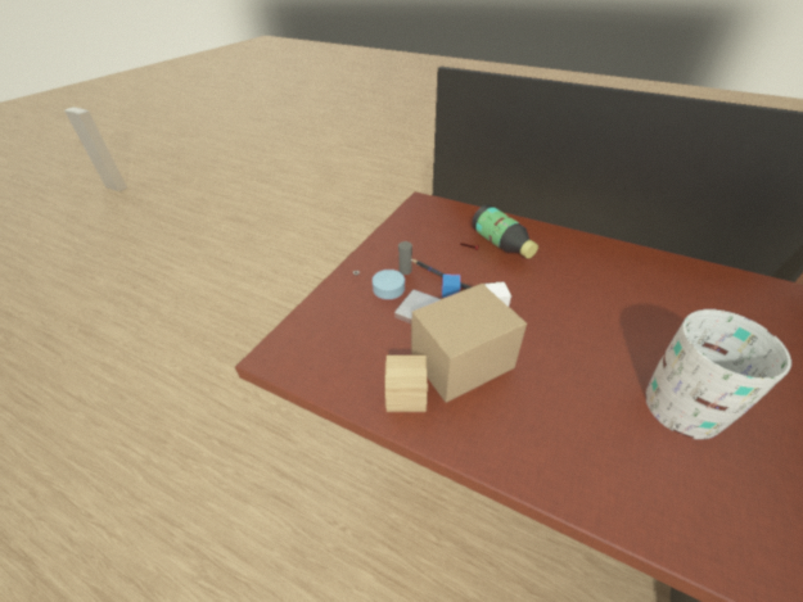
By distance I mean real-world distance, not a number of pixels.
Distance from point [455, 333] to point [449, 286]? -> 18 cm
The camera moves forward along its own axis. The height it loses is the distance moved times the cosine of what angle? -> 47°
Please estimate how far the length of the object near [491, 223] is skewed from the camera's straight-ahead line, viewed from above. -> 32°
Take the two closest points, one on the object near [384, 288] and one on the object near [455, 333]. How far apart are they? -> 12 cm
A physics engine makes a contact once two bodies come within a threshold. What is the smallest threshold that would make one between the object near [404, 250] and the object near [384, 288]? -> 2 cm
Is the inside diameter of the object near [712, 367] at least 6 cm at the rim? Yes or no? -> yes
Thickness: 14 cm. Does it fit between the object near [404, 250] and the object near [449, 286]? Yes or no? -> no
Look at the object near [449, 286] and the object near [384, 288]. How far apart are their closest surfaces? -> 7 cm
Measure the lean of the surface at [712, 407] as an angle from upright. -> 2°
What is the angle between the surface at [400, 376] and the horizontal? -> 0°
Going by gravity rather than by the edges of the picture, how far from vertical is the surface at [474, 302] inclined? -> 90°
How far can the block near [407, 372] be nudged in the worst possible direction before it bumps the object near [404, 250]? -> 23 cm
